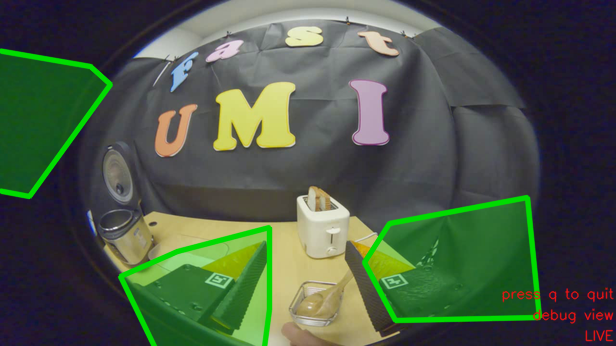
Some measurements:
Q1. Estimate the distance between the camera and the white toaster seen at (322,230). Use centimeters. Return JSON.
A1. {"result_cm": 38.1}

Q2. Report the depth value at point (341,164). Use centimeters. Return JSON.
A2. {"result_cm": 56.8}

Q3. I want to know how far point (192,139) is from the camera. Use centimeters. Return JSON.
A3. {"result_cm": 54.9}

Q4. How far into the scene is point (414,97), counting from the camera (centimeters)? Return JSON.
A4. {"result_cm": 46.8}

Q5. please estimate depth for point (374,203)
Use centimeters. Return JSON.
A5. {"result_cm": 64.4}

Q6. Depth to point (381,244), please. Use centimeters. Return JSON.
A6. {"result_cm": 47.5}

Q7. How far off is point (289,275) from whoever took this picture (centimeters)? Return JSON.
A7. {"result_cm": 34.8}

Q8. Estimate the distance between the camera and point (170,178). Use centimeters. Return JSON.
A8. {"result_cm": 57.4}

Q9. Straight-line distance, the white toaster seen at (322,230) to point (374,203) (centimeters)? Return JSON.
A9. {"result_cm": 37.3}

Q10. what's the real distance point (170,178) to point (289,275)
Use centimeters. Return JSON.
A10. {"result_cm": 73.6}

